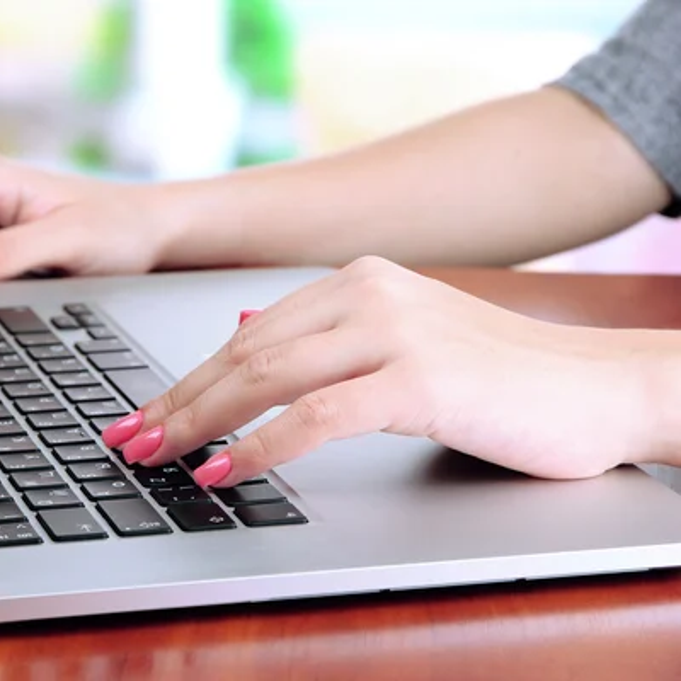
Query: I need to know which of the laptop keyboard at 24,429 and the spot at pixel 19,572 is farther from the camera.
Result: the laptop keyboard at 24,429
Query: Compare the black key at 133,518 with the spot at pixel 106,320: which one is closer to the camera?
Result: the black key at 133,518
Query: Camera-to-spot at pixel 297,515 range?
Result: 72.0 centimeters
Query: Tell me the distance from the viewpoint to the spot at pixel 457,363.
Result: 75.2 centimeters
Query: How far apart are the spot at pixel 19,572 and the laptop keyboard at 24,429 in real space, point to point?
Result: 11.1 centimeters
